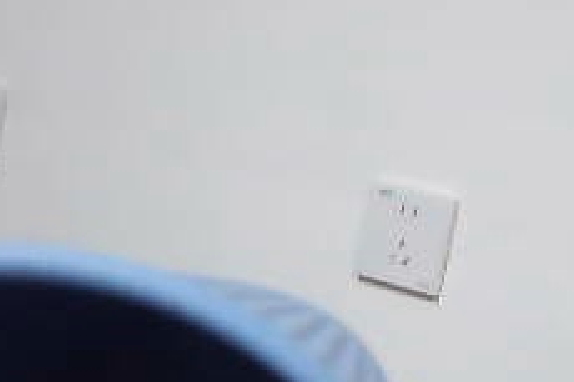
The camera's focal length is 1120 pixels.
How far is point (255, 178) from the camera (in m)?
1.013
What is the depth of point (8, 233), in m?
1.134
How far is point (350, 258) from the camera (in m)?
0.975
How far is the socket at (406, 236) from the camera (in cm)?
94.4
